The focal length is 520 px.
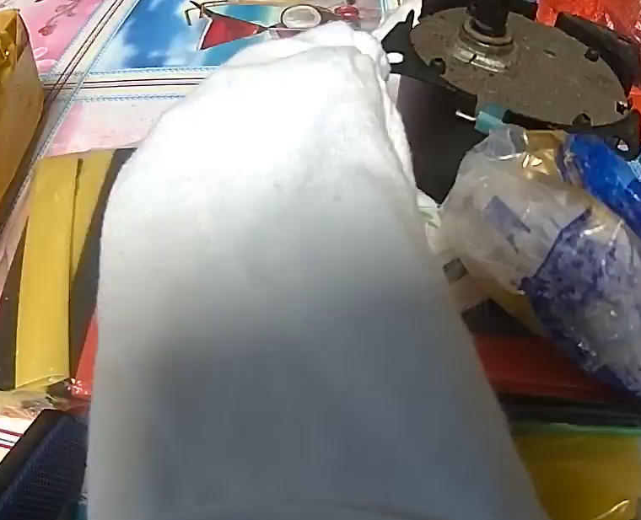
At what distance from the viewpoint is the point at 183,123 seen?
0.079m

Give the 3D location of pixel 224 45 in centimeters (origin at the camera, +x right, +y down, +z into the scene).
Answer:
(-4.0, -9.2, 20.7)

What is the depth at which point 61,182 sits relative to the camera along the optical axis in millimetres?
133

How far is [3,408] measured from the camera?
0.338 feet

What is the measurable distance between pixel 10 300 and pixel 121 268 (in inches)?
2.52

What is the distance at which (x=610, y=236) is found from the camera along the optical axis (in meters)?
0.071

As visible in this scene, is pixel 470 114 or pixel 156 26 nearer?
pixel 470 114

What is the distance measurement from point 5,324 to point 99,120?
9.9cm

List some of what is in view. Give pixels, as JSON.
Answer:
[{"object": "white fluffy cloth", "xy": [294, 335]}]

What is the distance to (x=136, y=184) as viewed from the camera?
0.074m

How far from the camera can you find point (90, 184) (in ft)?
0.434

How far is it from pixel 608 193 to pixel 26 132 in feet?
0.582

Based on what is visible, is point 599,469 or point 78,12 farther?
point 78,12

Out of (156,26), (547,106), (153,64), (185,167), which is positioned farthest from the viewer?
(156,26)

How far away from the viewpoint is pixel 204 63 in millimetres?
199

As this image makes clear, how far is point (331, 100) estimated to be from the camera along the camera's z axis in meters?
0.079

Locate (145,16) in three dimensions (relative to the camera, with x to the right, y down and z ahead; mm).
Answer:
(-85, -121, 227)

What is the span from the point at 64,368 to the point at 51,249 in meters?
0.035
